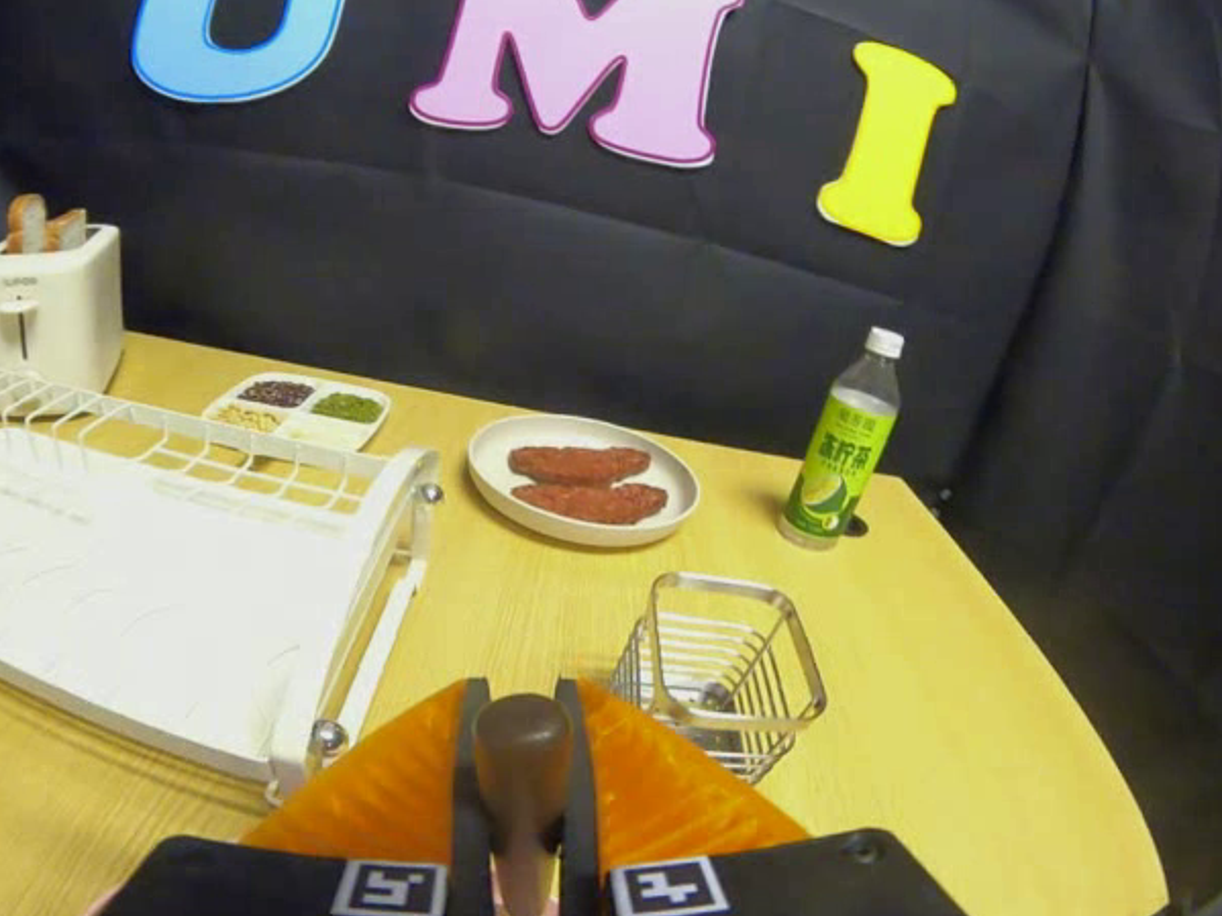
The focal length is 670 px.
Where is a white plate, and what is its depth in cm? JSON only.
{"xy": [535, 429], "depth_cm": 62.0}
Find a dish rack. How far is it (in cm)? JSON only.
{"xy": [145, 551], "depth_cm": 36.0}
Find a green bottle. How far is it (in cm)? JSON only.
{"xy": [861, 409], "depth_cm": 48.0}
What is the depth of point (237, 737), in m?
0.25
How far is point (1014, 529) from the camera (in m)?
0.77
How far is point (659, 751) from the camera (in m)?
0.10
